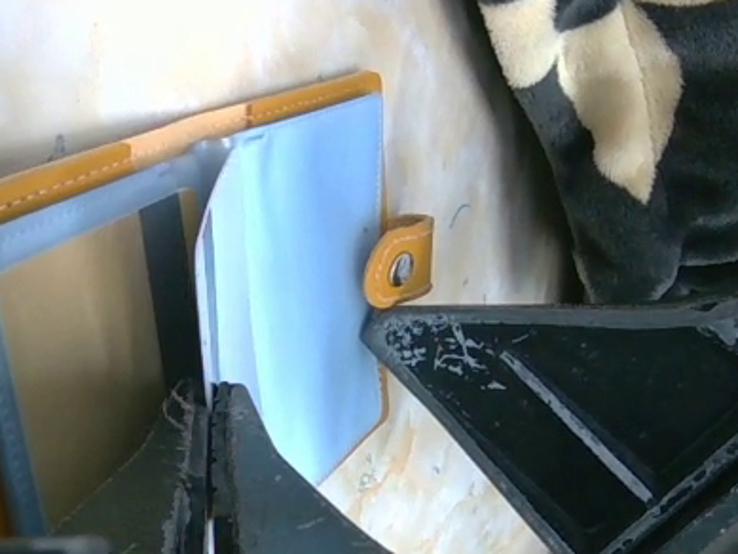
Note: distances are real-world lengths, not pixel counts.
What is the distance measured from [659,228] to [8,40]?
0.827 ft

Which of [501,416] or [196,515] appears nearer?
[196,515]

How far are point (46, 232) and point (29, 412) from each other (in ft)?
0.093

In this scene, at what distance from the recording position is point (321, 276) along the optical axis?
202 mm

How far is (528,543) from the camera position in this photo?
1.388 feet

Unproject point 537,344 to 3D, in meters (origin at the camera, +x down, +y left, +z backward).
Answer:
(0.016, -0.039, -0.207)

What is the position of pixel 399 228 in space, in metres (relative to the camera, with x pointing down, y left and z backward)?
(-0.013, -0.007, -0.222)

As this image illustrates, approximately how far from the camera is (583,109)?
30.4 centimetres

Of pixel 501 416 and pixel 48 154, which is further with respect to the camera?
pixel 501 416

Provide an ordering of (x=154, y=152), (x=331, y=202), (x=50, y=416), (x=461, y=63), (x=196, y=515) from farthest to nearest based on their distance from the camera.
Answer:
1. (x=461, y=63)
2. (x=331, y=202)
3. (x=154, y=152)
4. (x=50, y=416)
5. (x=196, y=515)

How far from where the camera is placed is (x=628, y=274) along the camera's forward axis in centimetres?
32.4

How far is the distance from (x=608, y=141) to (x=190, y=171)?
0.193 metres

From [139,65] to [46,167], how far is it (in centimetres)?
3.7

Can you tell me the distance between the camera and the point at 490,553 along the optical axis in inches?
14.63

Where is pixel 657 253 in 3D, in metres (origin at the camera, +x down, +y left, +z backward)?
(-0.008, -0.102, -0.322)

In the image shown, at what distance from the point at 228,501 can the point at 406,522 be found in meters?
0.205

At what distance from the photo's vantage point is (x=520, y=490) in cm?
20.1

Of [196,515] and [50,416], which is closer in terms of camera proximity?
[196,515]

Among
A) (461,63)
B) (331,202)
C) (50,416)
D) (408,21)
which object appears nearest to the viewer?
(50,416)

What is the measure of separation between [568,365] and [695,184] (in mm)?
133

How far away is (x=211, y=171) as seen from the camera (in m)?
0.160

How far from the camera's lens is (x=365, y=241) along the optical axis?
219mm

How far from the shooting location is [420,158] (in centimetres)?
26.4
